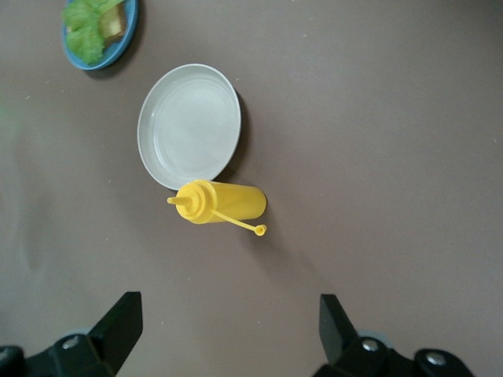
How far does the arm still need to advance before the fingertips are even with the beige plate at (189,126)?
34.7cm
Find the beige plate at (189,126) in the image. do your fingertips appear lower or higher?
Lower
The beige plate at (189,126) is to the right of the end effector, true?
No
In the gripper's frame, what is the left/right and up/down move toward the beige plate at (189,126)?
Left 9.0cm, up 12.3cm
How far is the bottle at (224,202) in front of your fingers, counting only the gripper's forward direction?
16.7cm
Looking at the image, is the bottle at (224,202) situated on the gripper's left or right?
Left
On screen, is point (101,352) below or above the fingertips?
Below
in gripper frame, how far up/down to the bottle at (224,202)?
Up 2.7cm
